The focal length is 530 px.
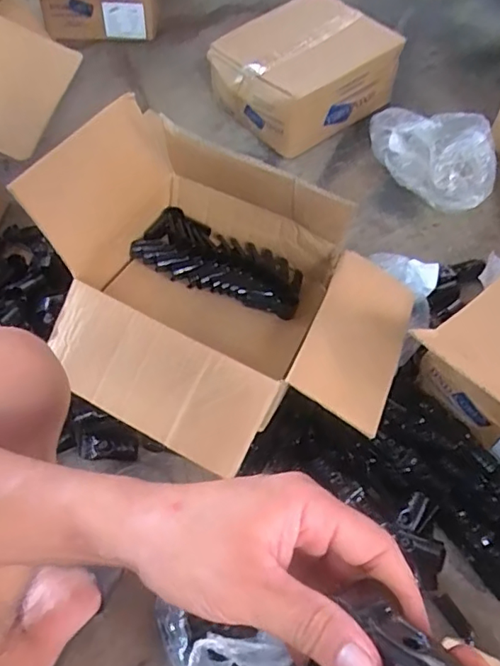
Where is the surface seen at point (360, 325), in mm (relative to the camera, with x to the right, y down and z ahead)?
(151, -9, 748)

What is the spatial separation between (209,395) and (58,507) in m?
0.397

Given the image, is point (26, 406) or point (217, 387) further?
point (217, 387)

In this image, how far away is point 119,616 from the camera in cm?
65.3

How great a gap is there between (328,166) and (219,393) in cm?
70.0

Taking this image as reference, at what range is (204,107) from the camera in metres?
1.318

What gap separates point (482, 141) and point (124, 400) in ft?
2.734

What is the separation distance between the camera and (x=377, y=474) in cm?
74.7

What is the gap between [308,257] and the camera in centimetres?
87.2

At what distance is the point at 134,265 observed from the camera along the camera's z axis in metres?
0.836

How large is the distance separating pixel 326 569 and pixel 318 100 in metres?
1.012

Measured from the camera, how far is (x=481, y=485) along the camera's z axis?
72.0 cm

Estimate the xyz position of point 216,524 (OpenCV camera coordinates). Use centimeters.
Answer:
(-1.6, 8.9, 24.5)

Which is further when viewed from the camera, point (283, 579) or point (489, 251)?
point (489, 251)

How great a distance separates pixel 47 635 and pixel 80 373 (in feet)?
1.015

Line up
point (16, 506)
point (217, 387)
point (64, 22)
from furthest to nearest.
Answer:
point (64, 22)
point (217, 387)
point (16, 506)

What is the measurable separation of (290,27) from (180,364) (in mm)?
898

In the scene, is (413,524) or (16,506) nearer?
(16,506)

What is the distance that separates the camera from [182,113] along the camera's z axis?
1326 mm

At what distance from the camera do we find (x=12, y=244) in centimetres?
96.0

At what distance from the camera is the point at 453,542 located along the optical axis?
0.730 meters

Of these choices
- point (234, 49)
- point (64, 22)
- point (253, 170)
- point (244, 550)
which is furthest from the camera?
point (64, 22)

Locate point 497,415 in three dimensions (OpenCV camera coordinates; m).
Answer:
(0.325, 0.109, 0.722)
